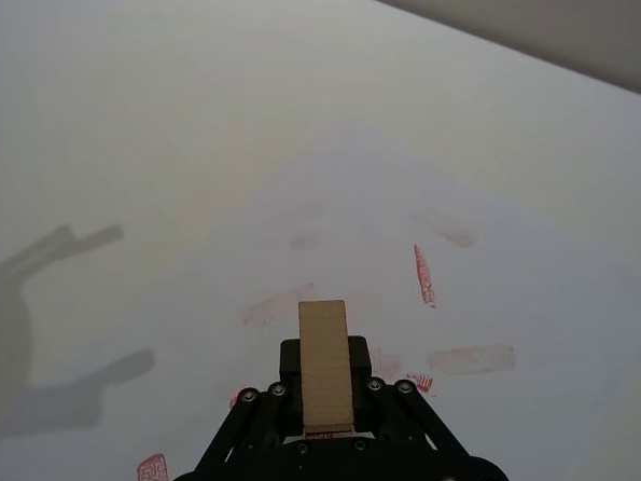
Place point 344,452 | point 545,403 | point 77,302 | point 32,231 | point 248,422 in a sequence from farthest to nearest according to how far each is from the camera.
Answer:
point 32,231, point 77,302, point 545,403, point 248,422, point 344,452

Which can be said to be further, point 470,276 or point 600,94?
point 600,94

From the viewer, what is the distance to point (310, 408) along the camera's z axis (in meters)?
0.150

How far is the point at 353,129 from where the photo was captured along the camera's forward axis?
0.969ft

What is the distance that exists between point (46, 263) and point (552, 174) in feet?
1.027

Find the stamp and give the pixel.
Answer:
(324,360)

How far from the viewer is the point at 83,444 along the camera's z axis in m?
0.191

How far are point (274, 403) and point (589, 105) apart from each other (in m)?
0.297

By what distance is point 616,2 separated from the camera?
0.913 feet

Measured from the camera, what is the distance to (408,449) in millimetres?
114

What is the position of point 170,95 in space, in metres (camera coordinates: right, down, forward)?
(-0.113, -0.110, 0.318)

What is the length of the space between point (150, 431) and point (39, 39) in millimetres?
353

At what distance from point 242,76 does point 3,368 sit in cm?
24.7

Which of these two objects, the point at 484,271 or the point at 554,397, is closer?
the point at 554,397

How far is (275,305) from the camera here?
22.9cm

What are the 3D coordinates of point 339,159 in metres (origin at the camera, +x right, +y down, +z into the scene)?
(0.013, -0.054, 0.282)

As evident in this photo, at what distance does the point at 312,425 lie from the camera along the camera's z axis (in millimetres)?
147

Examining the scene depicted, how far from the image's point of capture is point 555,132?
288 mm
